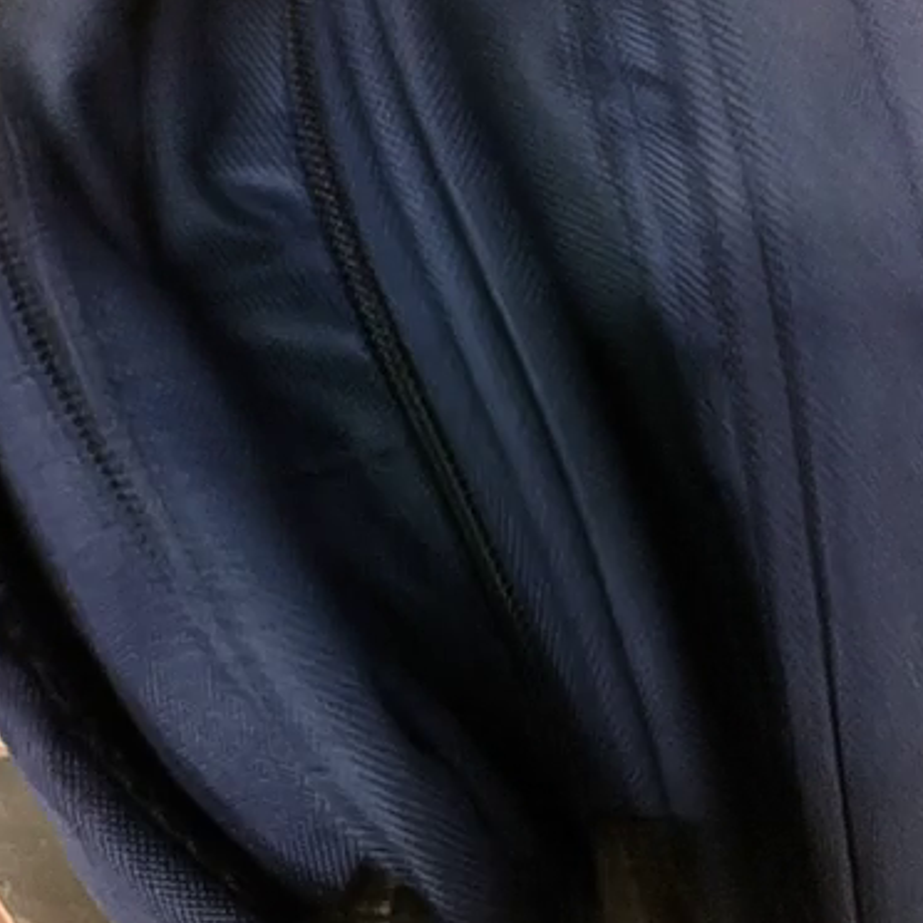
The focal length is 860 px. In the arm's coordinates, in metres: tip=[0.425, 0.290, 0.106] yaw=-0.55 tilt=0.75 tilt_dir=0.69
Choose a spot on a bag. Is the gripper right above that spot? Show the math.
Bag: at (574, 338)
Spot straight below the gripper: (544, 854)
Error right in the picture ≈ -0.001 m
Error up in the picture ≈ 0.058 m
Picture right, in the arm's axes = (cos(yaw), sin(yaw)) = (cos(-0.55), sin(-0.55)) = (0.853, -0.523)
Picture up, in the arm's axes = (-sin(yaw), cos(yaw)) = (0.523, 0.853)
Move = error right × picture right + error up × picture up = -0.001 × (0.853, -0.523) + 0.058 × (0.523, 0.853) = (0.029, 0.050) m
New position = tip + move = (0.425, 0.290) + (0.029, 0.050) = (0.454, 0.340) m
Length of the move = √(0.029² + 0.050²) = 0.058 m
Lined up (within 0.02 m)? 0.058 ≥ 0.02, so no
